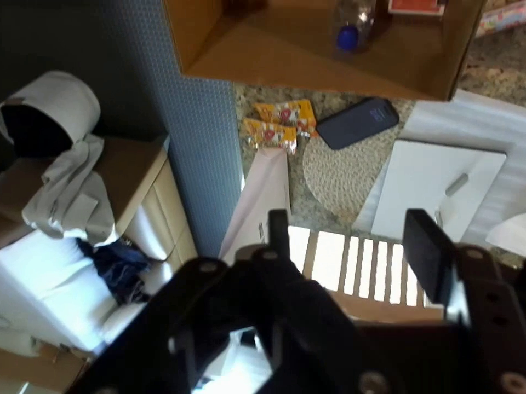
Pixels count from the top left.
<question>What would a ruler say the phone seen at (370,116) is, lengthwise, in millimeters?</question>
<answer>148</answer>
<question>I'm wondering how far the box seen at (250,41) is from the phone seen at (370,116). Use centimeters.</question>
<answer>25.2</answer>
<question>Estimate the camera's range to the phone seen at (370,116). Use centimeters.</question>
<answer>73.8</answer>
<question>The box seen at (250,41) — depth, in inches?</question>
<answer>26.1</answer>
